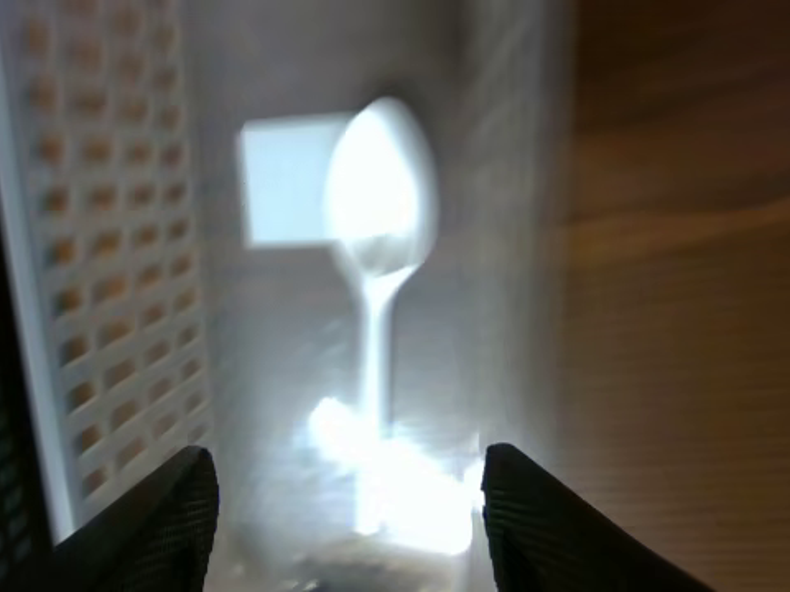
fingertip plane to the spoon near 381,191 (inches): 4.8
Gripper-view vertical move to the spoon near 381,191: up
the spoon near 381,191 horizontal side vs hand: right
